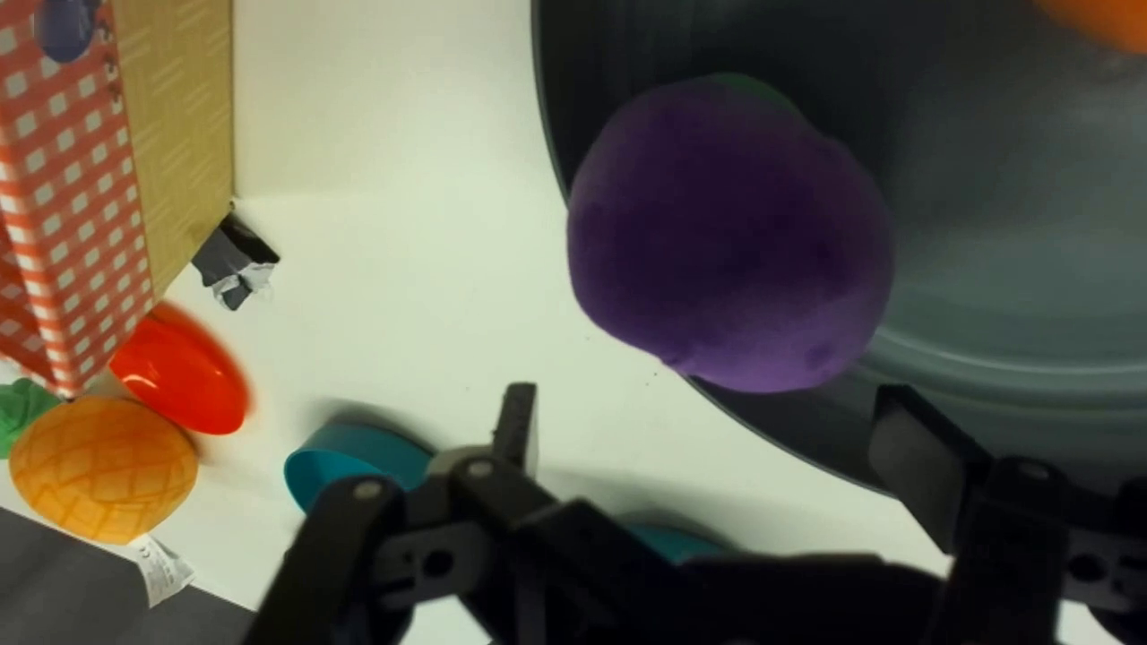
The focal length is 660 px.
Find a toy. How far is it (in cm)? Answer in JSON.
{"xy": [730, 232], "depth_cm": 13.5}
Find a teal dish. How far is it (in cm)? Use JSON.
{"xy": [358, 456], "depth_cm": 33.2}
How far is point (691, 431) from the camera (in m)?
0.270
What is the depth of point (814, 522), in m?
0.278
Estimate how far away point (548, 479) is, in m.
0.325
